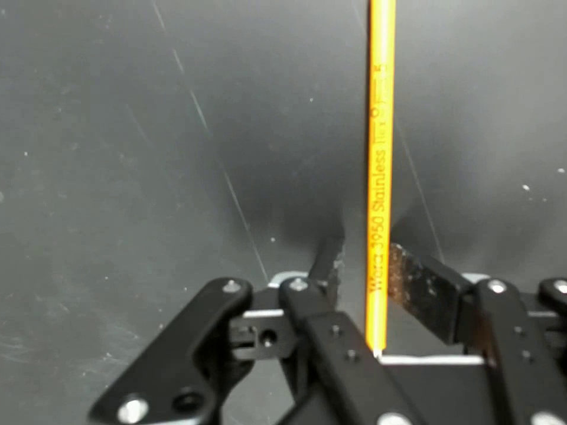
Length of the straight line joining the spot at <33, 105> and the spot at <212, 233>? (Unit: inches) Reply in plain English.
Answer: Looks like 3.3 in.
Tell me how far into the scene the spot at <37, 257> sits, measured from the camera. (Unit: inches) Reply in plain English.
Answer: 7.2 in or so.
How much distance separates the camera from the spot at <95, 369>? (Unit: inches) Reply in plain English.
Answer: Around 7.6 in.
ok so the spot at <531, 369> and the spot at <253, 333>, which one is further away from the camera in this shot
Reply in plain English.
Answer: The spot at <253, 333> is farther.
What's the distance from my viewpoint to the spot at <33, 105>? (Unit: inches) Reply in plain English.
Answer: Somewhere near 6.6 in.
Tell me the distance from the camera to the spot at <25, 346>. (Unit: inches) Reply in plain English.
Answer: About 7.6 in.
Give me the range from the camera to the spot at <212, 233>. (Unit: inches) Reply in plain English.
Answer: Close to 6.8 in.
